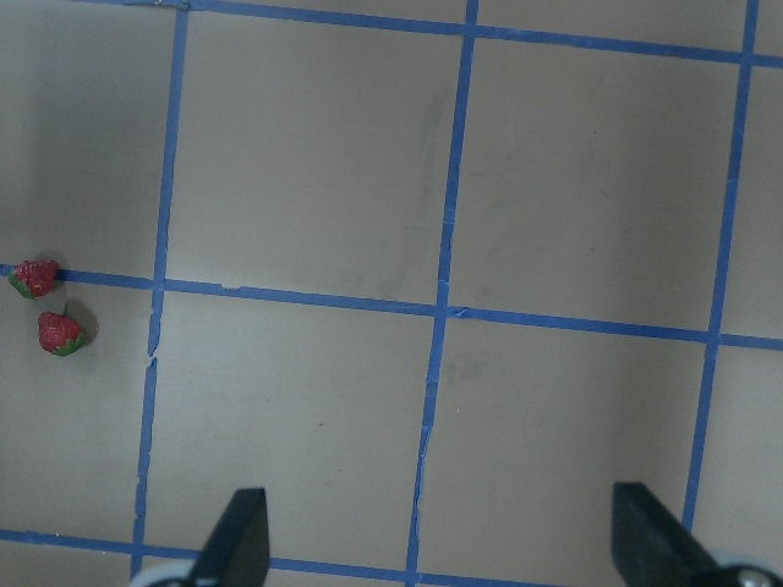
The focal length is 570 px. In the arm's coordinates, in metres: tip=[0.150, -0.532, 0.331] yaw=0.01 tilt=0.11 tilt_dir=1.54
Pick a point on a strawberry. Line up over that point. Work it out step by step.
Strawberry: pixel (31, 278)
Where the gripper would land: (410, 365)
Error right in the image: about -0.307 m
Error up in the image: about 0.081 m
Image right, in the arm's axes = (cos(yaw), sin(yaw)) = (cos(0.01), sin(0.01)) = (1.000, 0.010)
Image up, in the arm's axes = (-sin(yaw), cos(yaw)) = (-0.010, 1.000)
Move = error right * image right + error up * image up = -0.307 * (1.000, 0.010) + 0.081 * (-0.010, 1.000) = (-0.308, 0.078) m
New position = tip + move = (0.150, -0.532) + (-0.308, 0.078) = (-0.158, -0.454) m
Length of the move = sqrt((-0.308)^2 + 0.078^2) = 0.318 m
Lined up already (within 0.02 m)? 0.318 >= 0.02, so no
